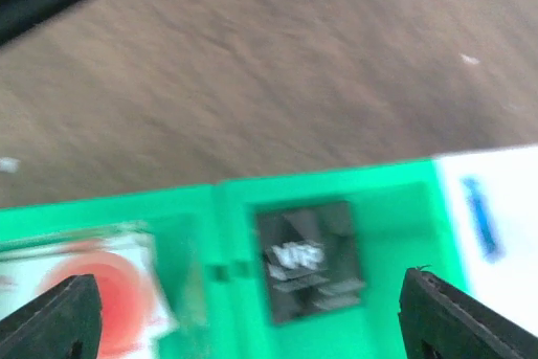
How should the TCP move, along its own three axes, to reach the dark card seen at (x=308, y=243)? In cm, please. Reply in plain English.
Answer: Go 3.4 centimeters right, 7.8 centimeters down and 12.1 centimeters forward.
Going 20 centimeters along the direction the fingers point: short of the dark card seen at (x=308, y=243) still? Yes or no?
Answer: no
